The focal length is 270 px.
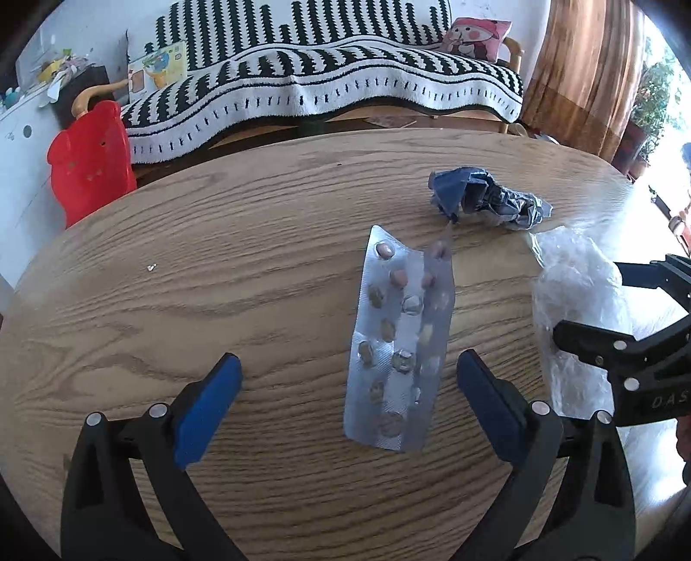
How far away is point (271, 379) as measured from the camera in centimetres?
11.3

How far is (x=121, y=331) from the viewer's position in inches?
4.86

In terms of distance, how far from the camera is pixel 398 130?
254 mm

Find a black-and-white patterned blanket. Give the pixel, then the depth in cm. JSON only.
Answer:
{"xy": [328, 73], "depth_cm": 56.2}

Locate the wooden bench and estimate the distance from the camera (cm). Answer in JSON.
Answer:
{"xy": [345, 114], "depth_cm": 67.7}

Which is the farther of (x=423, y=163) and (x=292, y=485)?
(x=423, y=163)

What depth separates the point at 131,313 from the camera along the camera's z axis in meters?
0.131

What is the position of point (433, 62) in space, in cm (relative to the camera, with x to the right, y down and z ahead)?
(27.7, -69.7, 59.7)

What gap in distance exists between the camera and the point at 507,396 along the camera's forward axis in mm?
71

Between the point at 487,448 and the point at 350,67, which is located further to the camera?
the point at 350,67

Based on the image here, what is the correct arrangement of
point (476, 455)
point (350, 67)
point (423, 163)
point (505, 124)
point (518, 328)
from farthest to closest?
1. point (505, 124)
2. point (350, 67)
3. point (423, 163)
4. point (518, 328)
5. point (476, 455)

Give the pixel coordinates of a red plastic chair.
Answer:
(90,164)

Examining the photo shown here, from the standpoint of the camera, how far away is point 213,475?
0.278 ft

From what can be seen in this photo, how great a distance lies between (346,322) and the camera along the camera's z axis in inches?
5.13

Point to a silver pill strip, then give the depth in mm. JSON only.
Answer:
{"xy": [399, 345], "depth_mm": 113}

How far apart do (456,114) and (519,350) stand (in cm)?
93.6

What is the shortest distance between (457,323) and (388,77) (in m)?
0.779

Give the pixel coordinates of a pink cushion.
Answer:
(475, 39)

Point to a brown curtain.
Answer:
(587,77)

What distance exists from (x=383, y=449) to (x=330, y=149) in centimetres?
23.7

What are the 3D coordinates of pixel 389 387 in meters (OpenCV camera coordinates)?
(0.018, 0.045, 0.106)

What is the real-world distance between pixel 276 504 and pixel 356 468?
0.039m

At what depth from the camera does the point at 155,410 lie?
62 mm
